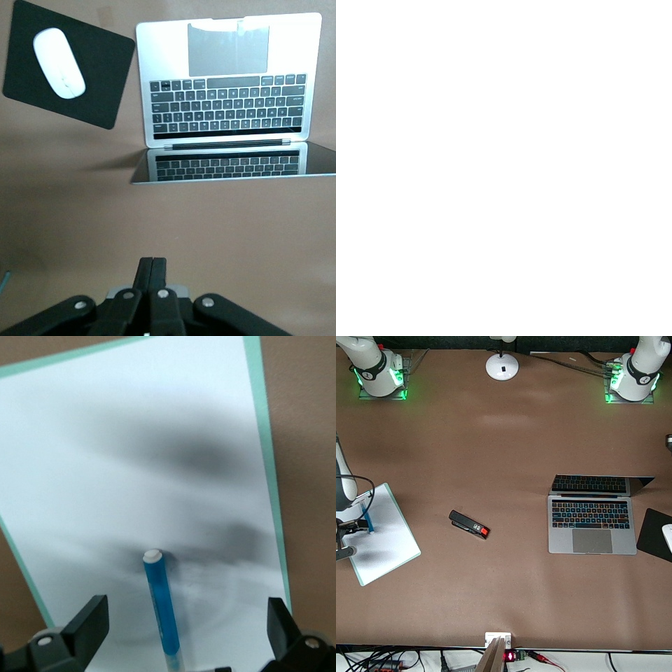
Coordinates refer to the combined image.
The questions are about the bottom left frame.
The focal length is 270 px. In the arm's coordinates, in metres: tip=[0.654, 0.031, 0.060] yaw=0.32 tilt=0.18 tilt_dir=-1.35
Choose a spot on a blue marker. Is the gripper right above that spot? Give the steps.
Blue marker: at (162, 610)
Spot straight below the gripper: (195, 557)
Error right in the picture ≈ -0.029 m
Error up in the picture ≈ -0.042 m
Picture right, in the arm's axes = (cos(yaw), sin(yaw)) = (cos(0.32), sin(0.32)) = (0.949, 0.315)
Picture up, in the arm's axes = (-sin(yaw), cos(yaw)) = (-0.315, 0.949)
Move = error right * picture right + error up * picture up = -0.029 * (0.949, 0.315) + (-0.042) * (-0.315, 0.949) = (-0.014, -0.049) m
Goal = tip + move = (0.654, 0.031) + (-0.014, -0.049) = (0.640, -0.018) m
Length of the move = sqrt((-0.014)^2 + (-0.049)^2) = 0.051 m
Lined up (within 0.02 m)? 0.051 >= 0.02, so no
